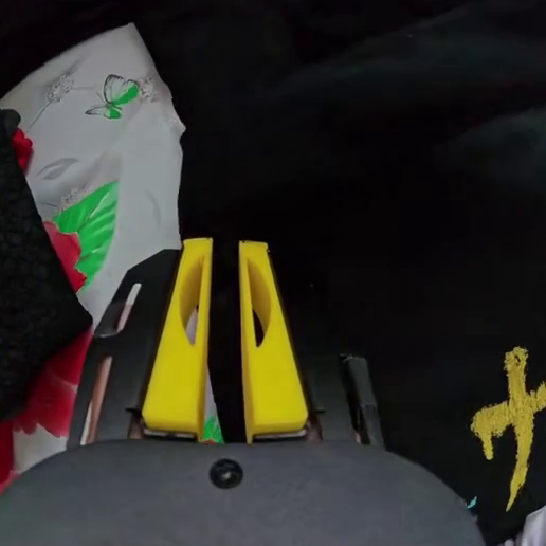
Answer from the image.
Estimate the camera's range to the spot at pixel (78, 114).
9.2 inches
Which object has the greater depth, the spot at pixel (358, 312) or the spot at pixel (122, 26)?
the spot at pixel (122, 26)
Please tell me the depth of the spot at pixel (24, 313) as seen from the camera.
6.9 inches
